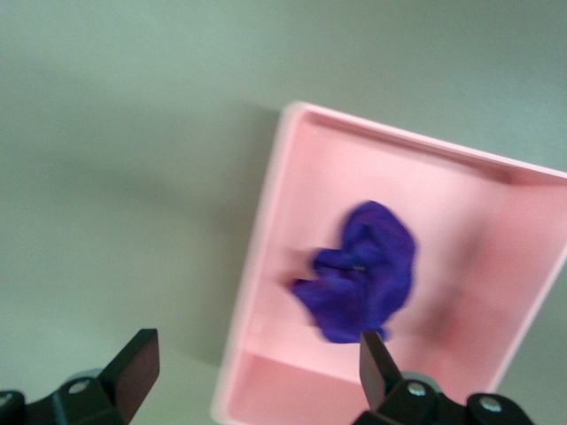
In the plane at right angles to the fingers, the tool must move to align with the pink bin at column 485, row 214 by 22.3 cm right and 3.6 cm up.
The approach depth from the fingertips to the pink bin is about 19.8 cm.
